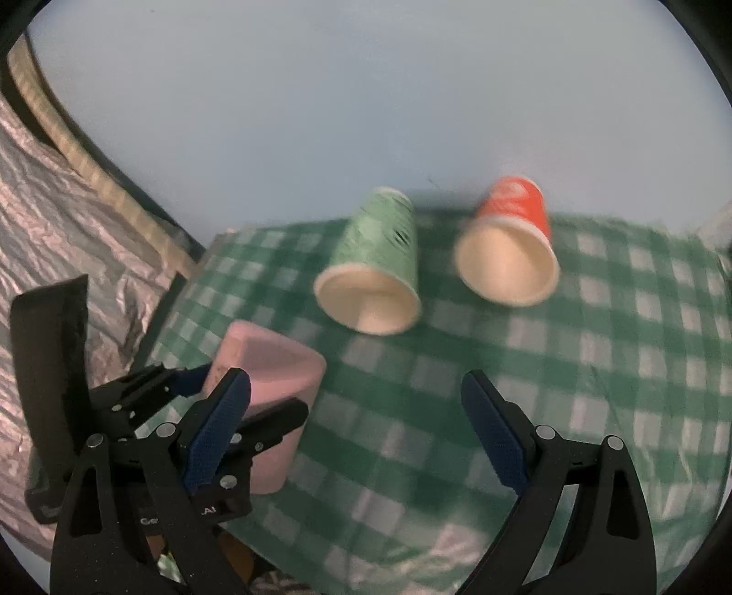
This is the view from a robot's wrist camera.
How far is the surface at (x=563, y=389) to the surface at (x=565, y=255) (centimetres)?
13.6 cm

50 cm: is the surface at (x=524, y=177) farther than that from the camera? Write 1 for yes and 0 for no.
0

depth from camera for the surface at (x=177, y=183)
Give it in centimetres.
40.5 cm

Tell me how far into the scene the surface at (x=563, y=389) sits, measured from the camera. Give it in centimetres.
16.9 cm

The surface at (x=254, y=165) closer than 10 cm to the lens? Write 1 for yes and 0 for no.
0

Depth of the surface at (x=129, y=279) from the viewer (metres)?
0.472 m

